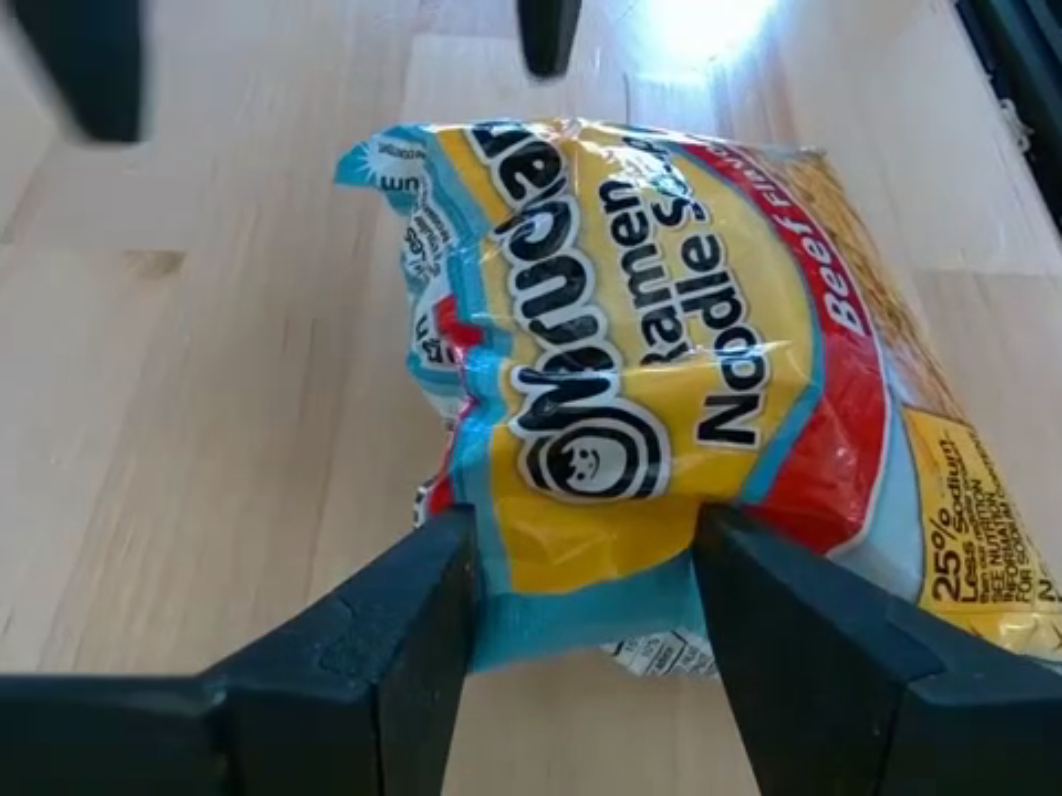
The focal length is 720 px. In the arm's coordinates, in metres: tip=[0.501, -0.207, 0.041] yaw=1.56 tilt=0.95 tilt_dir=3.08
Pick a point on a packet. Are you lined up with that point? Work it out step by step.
Packet: pixel (755, 379)
Where the gripper would land if lowered vertically: (583, 531)
Gap right in the picture ≈ 0.023 m
Gap up in the picture ≈ 0.016 m
Picture right, in the arm's axes = (cos(yaw), sin(yaw)) = (cos(1.56), sin(1.56)) = (0.011, 1.000)
Picture up, in the arm's axes = (-sin(yaw), cos(yaw)) = (-1.000, 0.011)
Move = gap right · picture right + gap up · picture up = 0.023 · (0.011, 1.000) + 0.016 · (-1.000, 0.011) = (-0.016, 0.023) m
Goal = tip + move = (0.501, -0.207) + (-0.016, 0.023) = (0.485, -0.184) m
Length of the move = √((-0.016)² + 0.023²) = 0.028 m
Lined up (within 0.02 m)? 0.028 ≥ 0.02, so no
